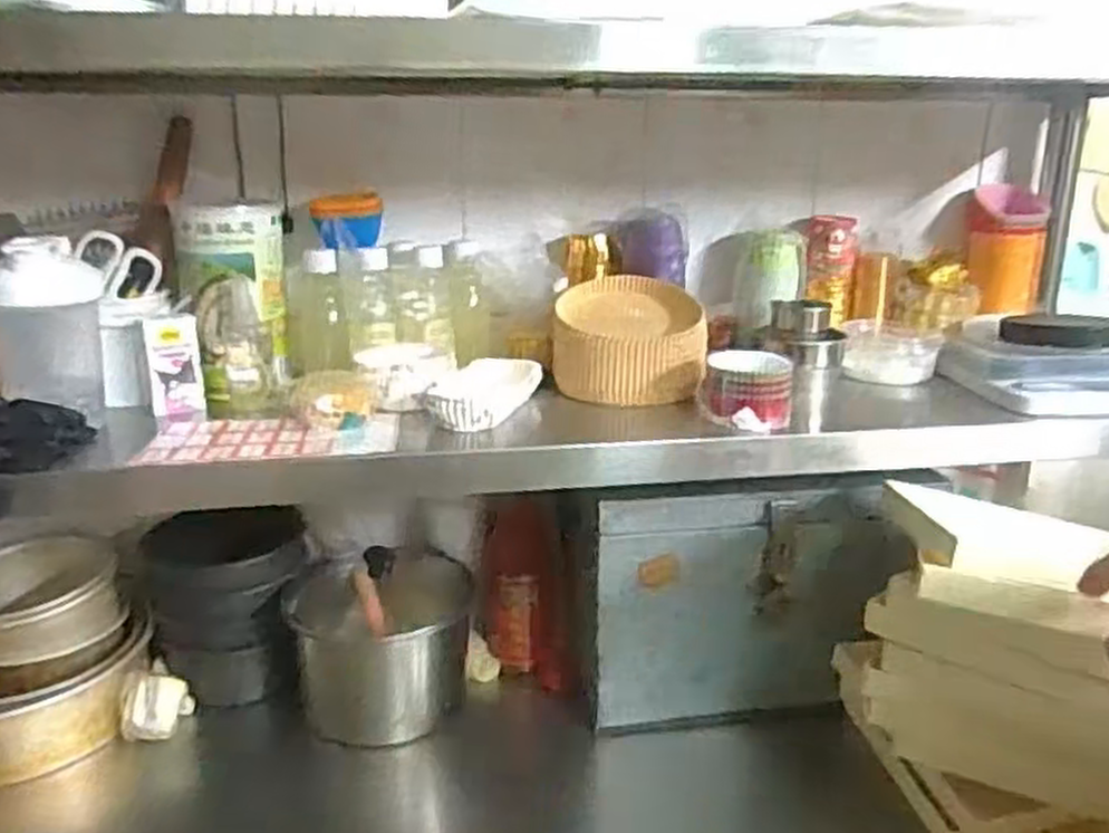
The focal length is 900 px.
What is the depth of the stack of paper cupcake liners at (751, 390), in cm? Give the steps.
Opposite edges: (698, 390), (792, 390)
True size ≈ 8.4 cm
Size in the image = 792 - 698 = 94 px
Distance = focal length · true size / size in the image = 900 · 8.4 / 94 = 80.4 cm
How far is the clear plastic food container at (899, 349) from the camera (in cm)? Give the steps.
Opposite edges: (845, 347), (936, 363)
True size ≈ 10.0 cm
Size in the image = √((936 - 845)² + (363 - 347)²) = 92 px
Distance = focal length · true size / size in the image = 900 · 10.0 / 92 = 97.8 cm
